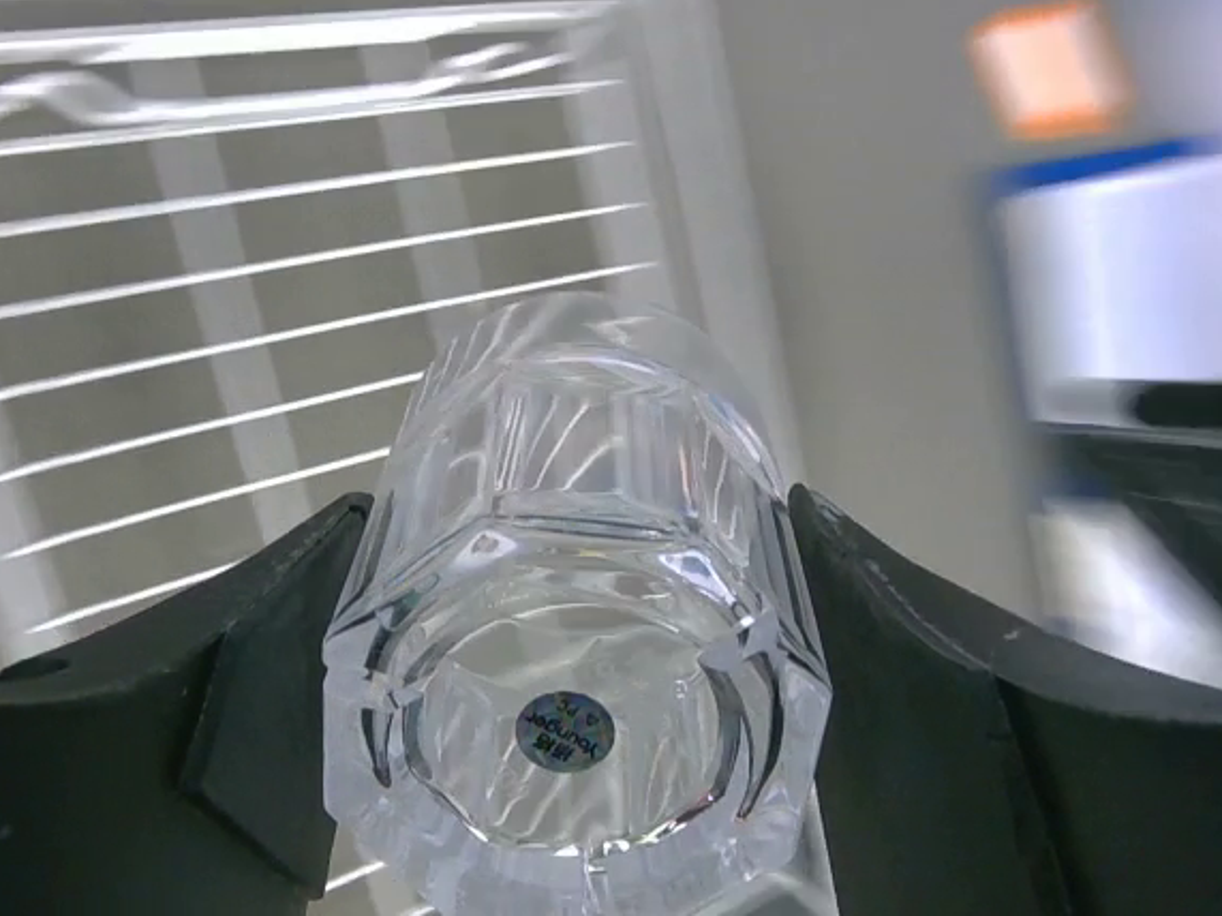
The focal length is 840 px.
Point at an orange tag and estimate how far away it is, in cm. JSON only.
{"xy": [1049, 69], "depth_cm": 53.0}
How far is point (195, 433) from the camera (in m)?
0.338
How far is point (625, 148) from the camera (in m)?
0.412
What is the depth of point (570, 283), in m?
0.402
